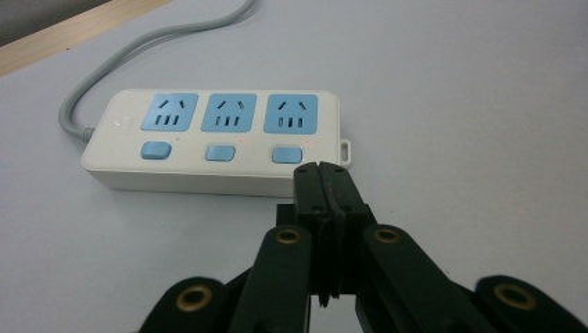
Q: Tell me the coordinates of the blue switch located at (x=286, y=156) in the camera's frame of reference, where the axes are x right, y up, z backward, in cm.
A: (-0.4, 0.6, -18.4)
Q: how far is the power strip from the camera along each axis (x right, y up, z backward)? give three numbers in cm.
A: (-6.3, 1.5, -19.3)
